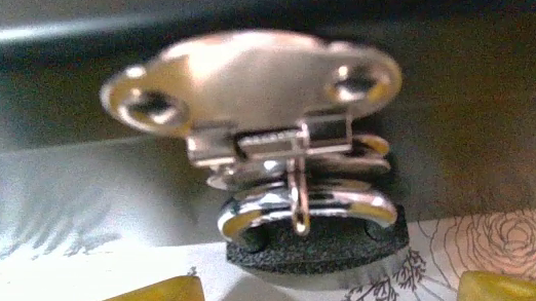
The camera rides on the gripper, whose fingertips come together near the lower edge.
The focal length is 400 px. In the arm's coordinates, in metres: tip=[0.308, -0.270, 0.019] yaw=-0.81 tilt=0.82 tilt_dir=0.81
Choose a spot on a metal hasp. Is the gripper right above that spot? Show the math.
Metal hasp: pixel (253, 95)
Where the gripper would land: (330, 291)
Gap right in the image ≈ -0.005 m
Gap up in the image ≈ 0.020 m
Image right, in the arm's axes = (cos(yaw), sin(yaw)) = (cos(-0.81), sin(-0.81)) = (0.689, -0.724)
Image up, in the arm's axes = (-sin(yaw), cos(yaw)) = (0.724, 0.689)
Move = gap right * image right + gap up * image up = -0.005 * (0.689, -0.724) + 0.020 * (0.724, 0.689) = (0.011, 0.017) m
Target = tip + move = (0.308, -0.270) + (0.011, 0.017) = (0.319, -0.253) m
Length of the move = sqrt(0.011^2 + 0.017^2) = 0.02025 m
Lined up (within 0.02 m)? 0.02025 >= 0.02, so no
